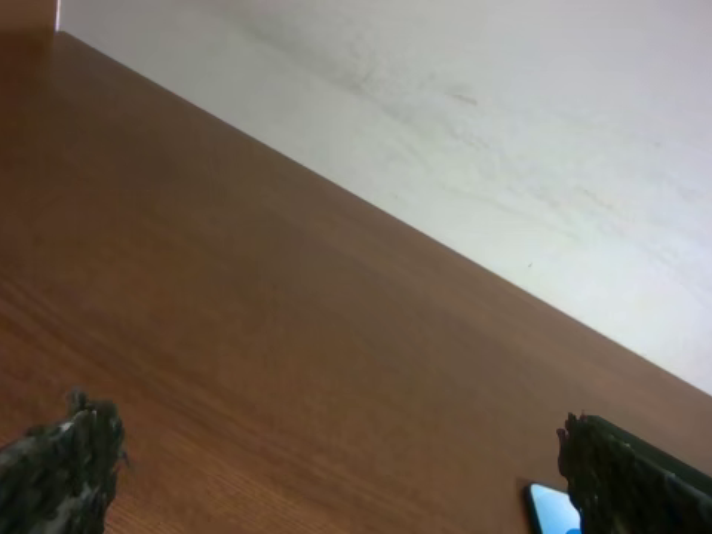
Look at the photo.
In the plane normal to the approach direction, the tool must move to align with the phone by 15 cm right and 23 cm down.
